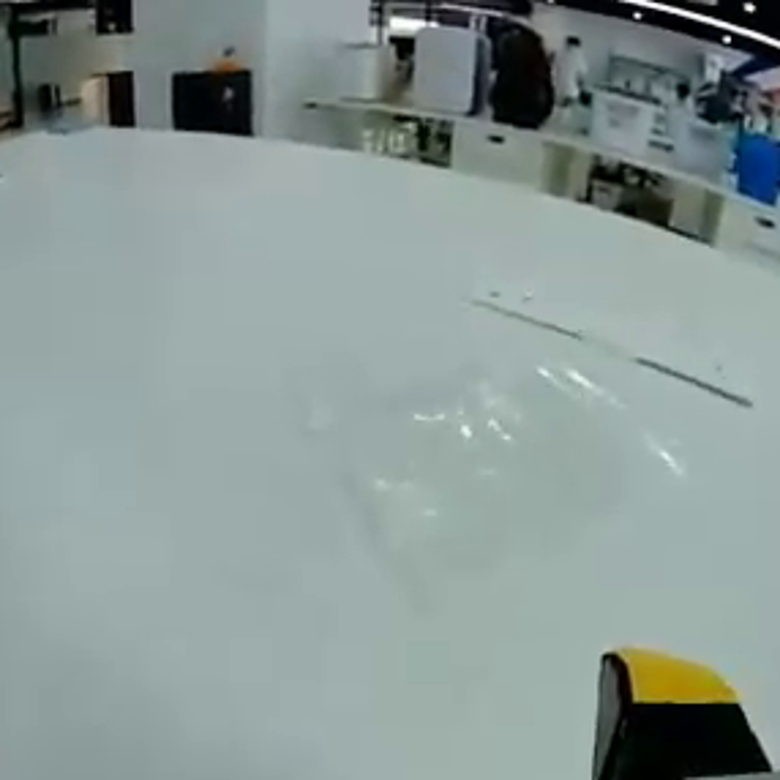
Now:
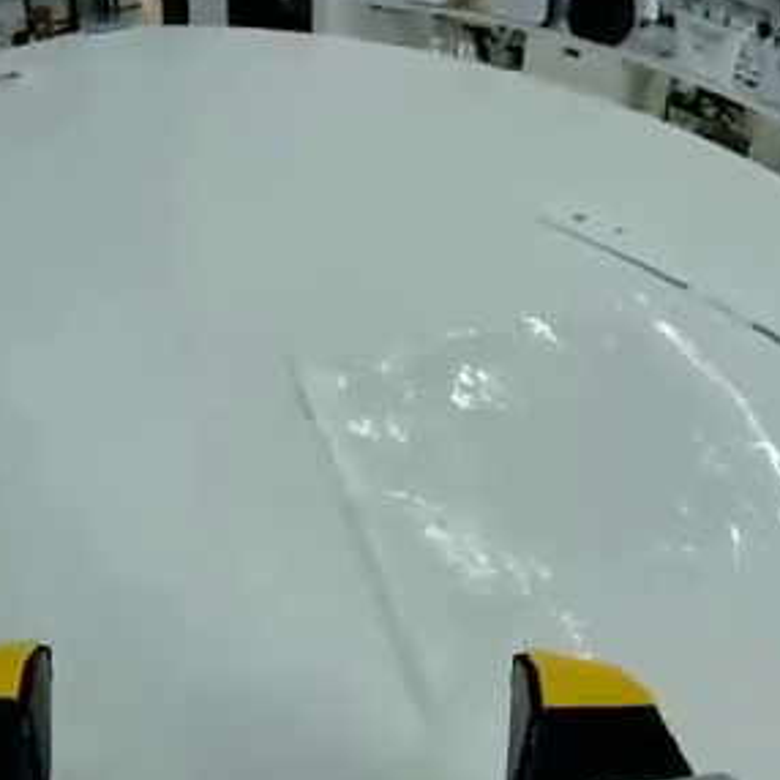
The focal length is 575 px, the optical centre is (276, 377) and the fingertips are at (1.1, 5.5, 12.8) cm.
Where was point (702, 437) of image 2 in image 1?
[629, 466]
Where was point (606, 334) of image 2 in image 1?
[534, 384]
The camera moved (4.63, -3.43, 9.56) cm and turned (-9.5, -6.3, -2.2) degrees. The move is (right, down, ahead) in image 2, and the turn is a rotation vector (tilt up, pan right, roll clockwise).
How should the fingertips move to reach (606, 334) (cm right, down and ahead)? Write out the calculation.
Same point in image 1: (534, 384)
Lens distortion: too large to triangulate
Depth by eye ≈ 28.5 cm
Right of the camera ≈ 18.6 cm
Down from the camera ≈ -2.4 cm
From the fingertips = (right, down, depth) - fingertips = (18.6, -2.4, 28.5) - (1.1, 5.5, 12.8) = (17.5, -7.9, 15.7) cm
Would closing now pinch that exact spot? no
